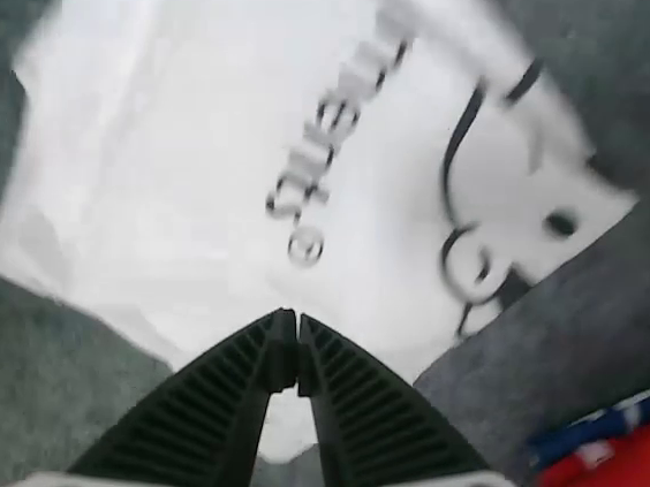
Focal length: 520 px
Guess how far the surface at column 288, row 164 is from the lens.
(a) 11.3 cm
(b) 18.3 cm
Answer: b
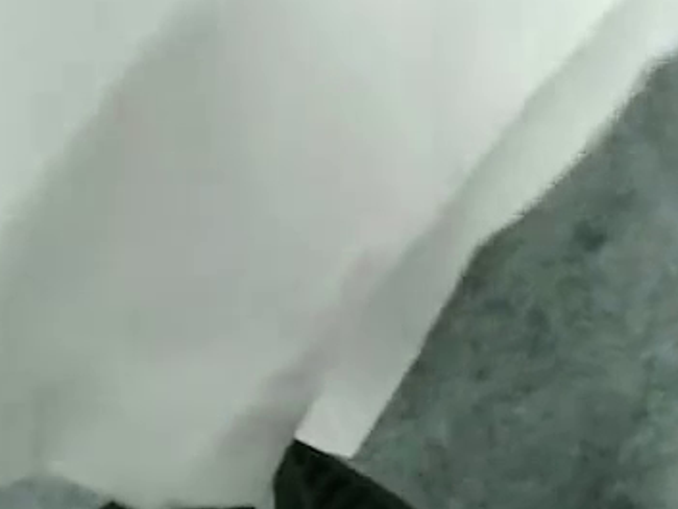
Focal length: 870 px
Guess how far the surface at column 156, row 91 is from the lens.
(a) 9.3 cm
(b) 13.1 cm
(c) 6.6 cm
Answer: b
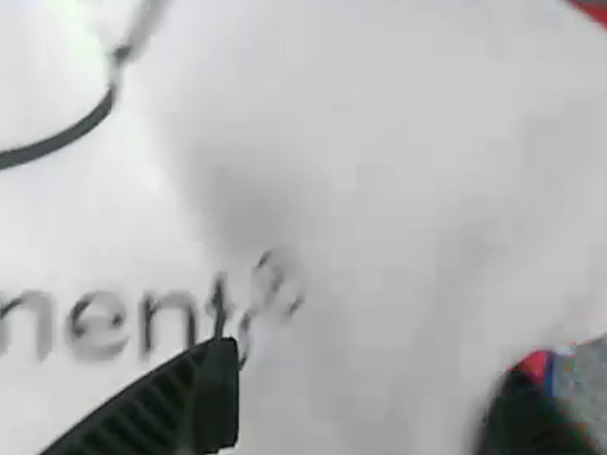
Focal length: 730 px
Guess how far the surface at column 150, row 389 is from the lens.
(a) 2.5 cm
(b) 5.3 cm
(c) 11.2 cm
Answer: c
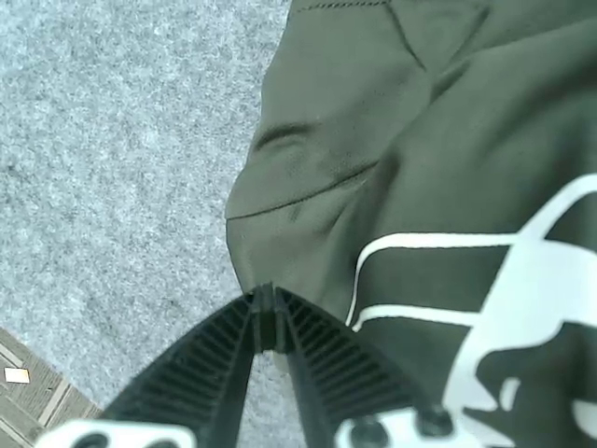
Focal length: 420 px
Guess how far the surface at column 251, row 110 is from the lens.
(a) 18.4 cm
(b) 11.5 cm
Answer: a
